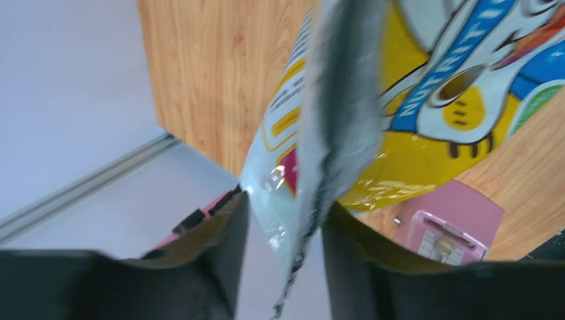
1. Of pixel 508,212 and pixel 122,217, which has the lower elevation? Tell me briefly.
Pixel 508,212 is lower.
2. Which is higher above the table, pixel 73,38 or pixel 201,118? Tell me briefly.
Pixel 73,38 is higher.
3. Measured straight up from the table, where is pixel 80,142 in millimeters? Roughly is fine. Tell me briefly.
It's 169 millimetres up.
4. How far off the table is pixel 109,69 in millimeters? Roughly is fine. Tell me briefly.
It's 77 millimetres up.
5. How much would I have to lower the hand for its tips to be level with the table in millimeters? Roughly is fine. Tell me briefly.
I'd estimate 242 millimetres.
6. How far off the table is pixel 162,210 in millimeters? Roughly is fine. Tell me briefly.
Its height is 132 millimetres.
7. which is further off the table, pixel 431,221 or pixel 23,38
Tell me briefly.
It's pixel 23,38.
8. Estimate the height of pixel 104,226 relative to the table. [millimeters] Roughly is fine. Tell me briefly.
Its height is 226 millimetres.
